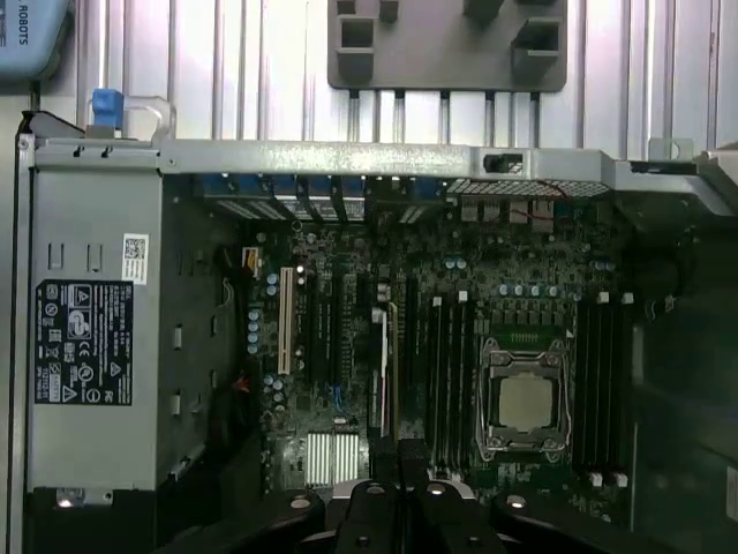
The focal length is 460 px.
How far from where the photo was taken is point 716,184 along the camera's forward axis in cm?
24.1

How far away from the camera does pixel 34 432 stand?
231 millimetres

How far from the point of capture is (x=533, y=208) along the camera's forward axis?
1.151ft

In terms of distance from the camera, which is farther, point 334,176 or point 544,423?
point 544,423

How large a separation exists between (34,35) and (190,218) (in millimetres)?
245

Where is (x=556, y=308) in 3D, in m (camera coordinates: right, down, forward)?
(0.158, 0.021, 0.380)

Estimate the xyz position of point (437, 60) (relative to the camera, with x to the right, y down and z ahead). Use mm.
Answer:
(61, -193, 393)

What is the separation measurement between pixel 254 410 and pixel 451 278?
19.1cm

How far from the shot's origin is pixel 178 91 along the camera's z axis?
39.6 centimetres

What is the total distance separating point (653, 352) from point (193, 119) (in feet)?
1.405

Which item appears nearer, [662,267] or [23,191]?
[23,191]

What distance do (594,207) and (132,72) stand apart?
0.411 m

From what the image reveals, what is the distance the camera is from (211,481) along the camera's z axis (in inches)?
10.27

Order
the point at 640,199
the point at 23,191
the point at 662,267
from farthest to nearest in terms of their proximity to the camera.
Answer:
the point at 662,267
the point at 640,199
the point at 23,191

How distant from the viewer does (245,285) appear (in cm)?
37.0

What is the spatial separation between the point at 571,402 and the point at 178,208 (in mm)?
334

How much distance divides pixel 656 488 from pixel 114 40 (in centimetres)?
57.8

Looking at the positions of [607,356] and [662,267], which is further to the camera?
[607,356]

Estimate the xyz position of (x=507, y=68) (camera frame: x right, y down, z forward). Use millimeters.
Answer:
(122, -186, 393)

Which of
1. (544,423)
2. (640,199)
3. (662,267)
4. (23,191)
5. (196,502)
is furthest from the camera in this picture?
(544,423)

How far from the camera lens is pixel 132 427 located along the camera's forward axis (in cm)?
23.3

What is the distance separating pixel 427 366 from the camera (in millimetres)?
378

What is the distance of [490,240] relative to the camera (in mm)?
371
